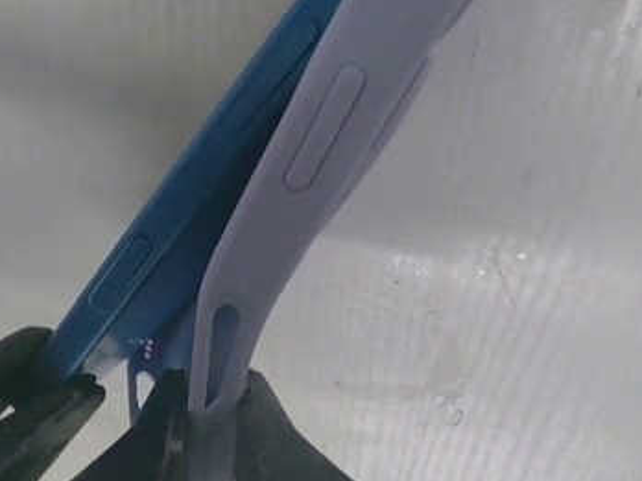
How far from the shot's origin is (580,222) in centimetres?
17.0

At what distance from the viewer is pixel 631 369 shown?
0.182 metres

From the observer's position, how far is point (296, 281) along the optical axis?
0.191 metres

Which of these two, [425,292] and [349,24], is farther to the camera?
[425,292]

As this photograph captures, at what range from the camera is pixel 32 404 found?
132 mm

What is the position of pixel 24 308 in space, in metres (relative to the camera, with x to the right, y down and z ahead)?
(-0.093, 0.021, 0.214)

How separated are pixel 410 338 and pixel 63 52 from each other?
11.5cm

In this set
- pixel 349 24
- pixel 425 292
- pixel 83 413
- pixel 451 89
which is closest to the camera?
pixel 349 24

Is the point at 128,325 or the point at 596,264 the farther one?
the point at 596,264

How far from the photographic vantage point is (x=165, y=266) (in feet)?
0.446

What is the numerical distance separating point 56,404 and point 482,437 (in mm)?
118

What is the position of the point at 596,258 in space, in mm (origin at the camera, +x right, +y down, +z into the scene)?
(62, 4, 173)

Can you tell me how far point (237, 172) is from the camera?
0.442 ft

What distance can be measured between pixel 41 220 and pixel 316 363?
0.089 meters

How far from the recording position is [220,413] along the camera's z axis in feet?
0.406

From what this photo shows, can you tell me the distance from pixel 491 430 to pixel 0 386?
13.0 centimetres

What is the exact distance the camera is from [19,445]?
0.423 ft

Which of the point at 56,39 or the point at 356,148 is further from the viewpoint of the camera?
the point at 56,39

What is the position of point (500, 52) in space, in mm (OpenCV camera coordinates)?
(37, -39, 160)

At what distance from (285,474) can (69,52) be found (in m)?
0.132

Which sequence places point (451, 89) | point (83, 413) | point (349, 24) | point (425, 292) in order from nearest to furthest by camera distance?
point (349, 24) < point (83, 413) < point (451, 89) < point (425, 292)

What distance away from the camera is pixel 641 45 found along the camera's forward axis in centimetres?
15.4
